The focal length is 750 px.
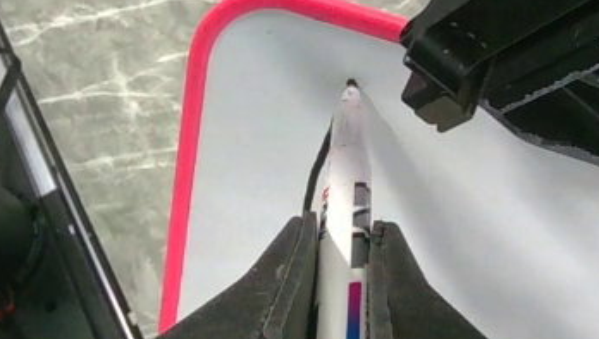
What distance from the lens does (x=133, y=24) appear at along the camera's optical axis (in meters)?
0.492

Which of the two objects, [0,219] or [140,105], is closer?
[0,219]

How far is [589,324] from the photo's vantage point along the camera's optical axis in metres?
0.193

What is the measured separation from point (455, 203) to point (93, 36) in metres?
0.358

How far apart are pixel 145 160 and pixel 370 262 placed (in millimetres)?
350

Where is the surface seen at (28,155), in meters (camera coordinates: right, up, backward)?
(-0.159, 0.009, -0.458)

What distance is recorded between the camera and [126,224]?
1.443 feet

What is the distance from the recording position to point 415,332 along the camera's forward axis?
8.9 cm

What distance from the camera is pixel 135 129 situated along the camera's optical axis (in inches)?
18.20

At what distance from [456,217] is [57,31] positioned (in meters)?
0.376

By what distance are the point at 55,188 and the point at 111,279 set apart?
0.218ft

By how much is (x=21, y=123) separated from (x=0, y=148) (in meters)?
0.019

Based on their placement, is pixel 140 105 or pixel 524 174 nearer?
pixel 524 174

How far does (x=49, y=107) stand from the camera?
1.565 ft

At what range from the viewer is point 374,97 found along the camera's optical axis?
19.1 centimetres

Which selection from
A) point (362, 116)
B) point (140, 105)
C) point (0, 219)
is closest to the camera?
point (362, 116)

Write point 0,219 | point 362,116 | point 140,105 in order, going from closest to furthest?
point 362,116, point 0,219, point 140,105

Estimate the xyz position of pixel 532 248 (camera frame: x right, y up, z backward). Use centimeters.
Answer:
(6.1, -2.1, -19.1)

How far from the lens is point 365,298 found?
0.113 metres

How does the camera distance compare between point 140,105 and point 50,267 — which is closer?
point 50,267

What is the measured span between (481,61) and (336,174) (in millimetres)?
44

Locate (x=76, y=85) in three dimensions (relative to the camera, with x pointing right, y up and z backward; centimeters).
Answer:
(-13.8, 5.3, -48.1)

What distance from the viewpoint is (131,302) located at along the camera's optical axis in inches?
16.62
